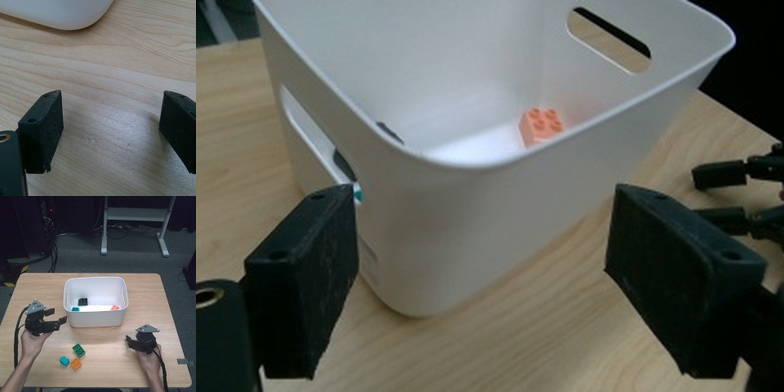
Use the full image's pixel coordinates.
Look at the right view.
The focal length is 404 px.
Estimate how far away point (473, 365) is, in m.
0.240
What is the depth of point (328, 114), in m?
0.168
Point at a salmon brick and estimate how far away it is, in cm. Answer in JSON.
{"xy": [543, 127], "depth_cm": 35.6}
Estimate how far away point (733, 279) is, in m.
0.066
